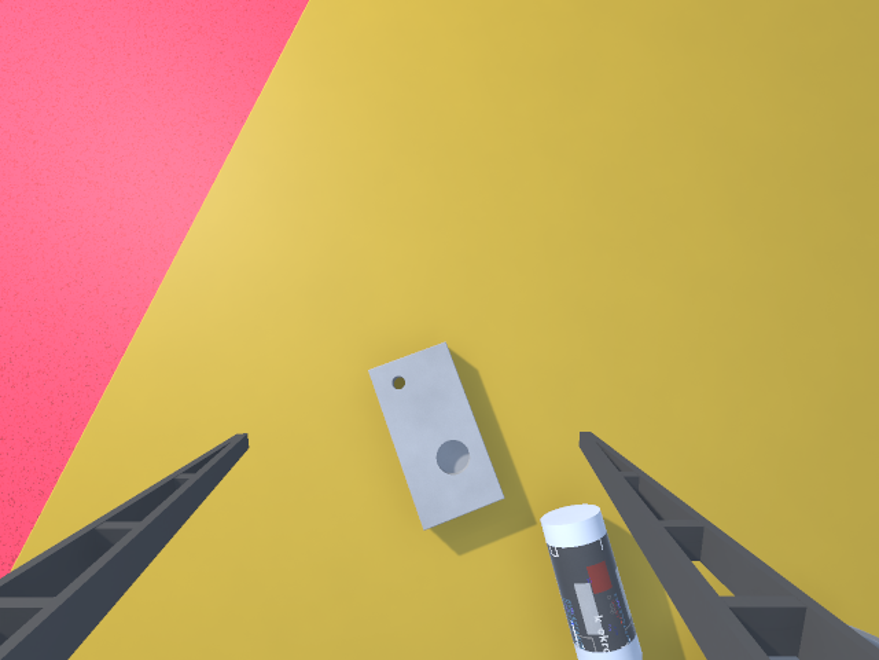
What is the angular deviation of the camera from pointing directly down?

9°

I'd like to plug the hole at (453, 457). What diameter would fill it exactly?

25 mm

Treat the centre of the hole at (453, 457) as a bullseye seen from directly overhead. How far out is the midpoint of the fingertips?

36 mm

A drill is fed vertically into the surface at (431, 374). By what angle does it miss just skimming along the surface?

90°

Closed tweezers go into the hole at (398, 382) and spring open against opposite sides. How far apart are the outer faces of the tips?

10 mm

